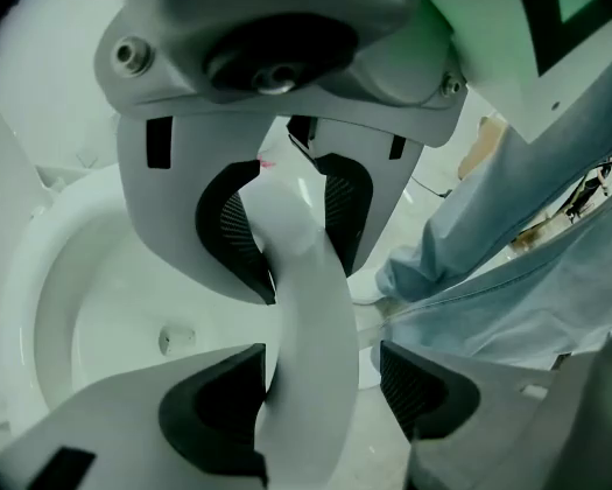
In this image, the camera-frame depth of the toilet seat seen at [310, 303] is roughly 8.4 centimeters.
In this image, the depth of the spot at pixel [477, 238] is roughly 22.4 centimeters.
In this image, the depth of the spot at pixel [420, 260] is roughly 33.3 centimeters.
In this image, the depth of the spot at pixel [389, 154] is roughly 7.1 centimeters.
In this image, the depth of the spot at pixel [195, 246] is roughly 7.5 centimeters.
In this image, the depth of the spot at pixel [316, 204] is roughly 70.4 centimeters.
